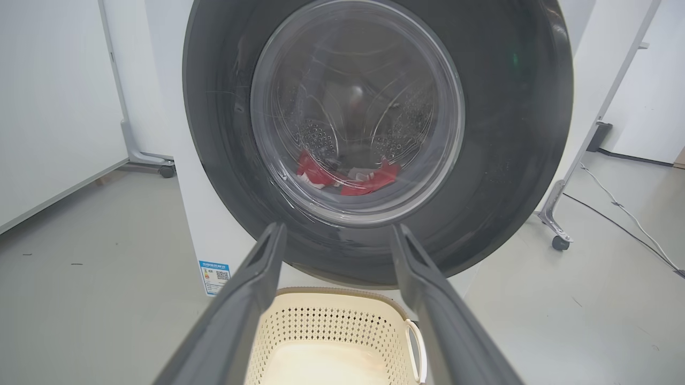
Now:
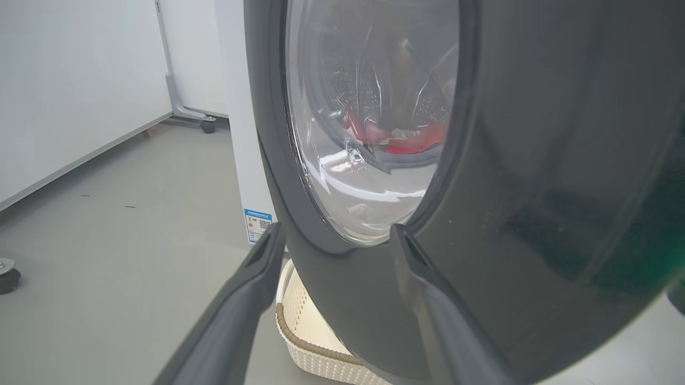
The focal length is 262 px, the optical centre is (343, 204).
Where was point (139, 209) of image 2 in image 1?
[87, 265]
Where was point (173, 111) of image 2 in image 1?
[129, 157]
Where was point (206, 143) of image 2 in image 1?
[164, 188]
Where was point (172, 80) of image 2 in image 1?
[127, 127]
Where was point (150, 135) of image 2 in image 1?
[104, 183]
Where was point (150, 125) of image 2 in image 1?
[104, 173]
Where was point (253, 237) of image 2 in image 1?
[210, 288]
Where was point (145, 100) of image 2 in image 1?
[98, 148]
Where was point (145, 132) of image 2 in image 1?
[99, 181]
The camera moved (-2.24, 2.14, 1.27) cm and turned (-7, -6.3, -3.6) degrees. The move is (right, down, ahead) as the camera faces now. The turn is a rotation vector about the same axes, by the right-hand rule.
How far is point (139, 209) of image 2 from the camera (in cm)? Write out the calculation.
Match in image 1: (87, 265)
Lens distortion: too large to triangulate
Estimated depth: about 69.1 cm
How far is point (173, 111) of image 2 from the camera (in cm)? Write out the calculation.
Match in image 1: (129, 157)
Lens distortion: small
With the camera's turn undone = (129, 157) rotated by (7, 6.3, 3.6) degrees = (172, 116)
Disparity in y = 116 - 111 = 5 px, too small to triangulate
Estimated depth: about 106.5 cm
